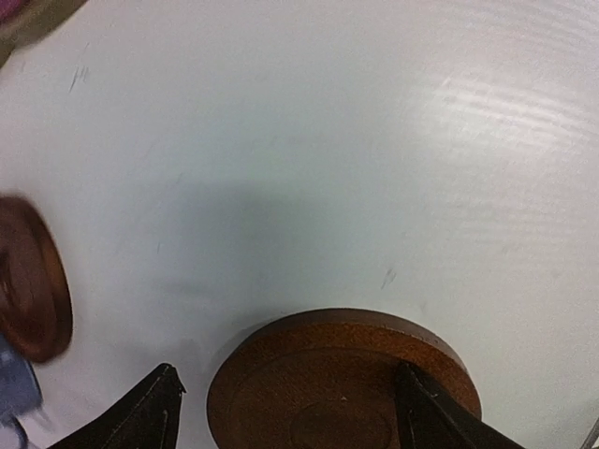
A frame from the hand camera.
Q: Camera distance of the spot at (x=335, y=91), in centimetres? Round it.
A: Around 10 centimetres.
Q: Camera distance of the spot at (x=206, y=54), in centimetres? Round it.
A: Around 10 centimetres.
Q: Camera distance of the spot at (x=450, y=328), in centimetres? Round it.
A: Around 10 centimetres.
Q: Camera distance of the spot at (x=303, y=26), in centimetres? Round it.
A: Around 10 centimetres.
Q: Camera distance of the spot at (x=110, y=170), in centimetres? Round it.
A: Around 12 centimetres.
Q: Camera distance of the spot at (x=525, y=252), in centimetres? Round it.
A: Around 9 centimetres.
